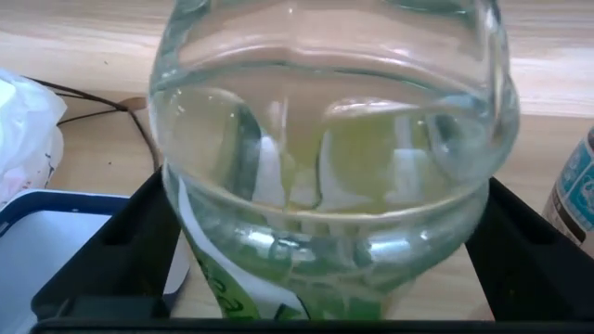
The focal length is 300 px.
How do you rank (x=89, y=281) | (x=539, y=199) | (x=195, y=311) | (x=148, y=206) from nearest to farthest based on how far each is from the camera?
1. (x=89, y=281)
2. (x=148, y=206)
3. (x=195, y=311)
4. (x=539, y=199)

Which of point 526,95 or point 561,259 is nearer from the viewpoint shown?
point 561,259

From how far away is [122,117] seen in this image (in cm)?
40.1

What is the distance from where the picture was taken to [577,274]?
0.068 m

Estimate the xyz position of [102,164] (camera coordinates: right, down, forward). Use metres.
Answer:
(-0.204, -0.001, 0.319)

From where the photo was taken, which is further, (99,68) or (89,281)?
(99,68)

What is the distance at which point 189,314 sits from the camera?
0.191 metres

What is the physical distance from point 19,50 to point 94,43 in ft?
0.408

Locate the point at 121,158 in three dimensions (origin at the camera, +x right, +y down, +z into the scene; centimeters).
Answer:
(-19.0, -0.8, 32.8)

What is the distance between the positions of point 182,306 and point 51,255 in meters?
0.079

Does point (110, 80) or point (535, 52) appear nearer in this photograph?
point (535, 52)

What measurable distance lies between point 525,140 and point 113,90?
0.563 m

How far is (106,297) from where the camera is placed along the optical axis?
0.061 metres

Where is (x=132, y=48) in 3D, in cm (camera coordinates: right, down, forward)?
(-22.9, -16.3, 42.2)

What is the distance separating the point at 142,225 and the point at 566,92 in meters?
0.493

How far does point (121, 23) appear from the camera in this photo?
402 millimetres

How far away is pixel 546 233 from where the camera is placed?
0.078 m

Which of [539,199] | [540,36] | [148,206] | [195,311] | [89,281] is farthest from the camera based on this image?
[540,36]

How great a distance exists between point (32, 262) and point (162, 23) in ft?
1.122

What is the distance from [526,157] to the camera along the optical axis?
328 millimetres

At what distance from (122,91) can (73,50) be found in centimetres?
8.1

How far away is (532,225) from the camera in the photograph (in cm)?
8.1

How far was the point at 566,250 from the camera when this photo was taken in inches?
2.96
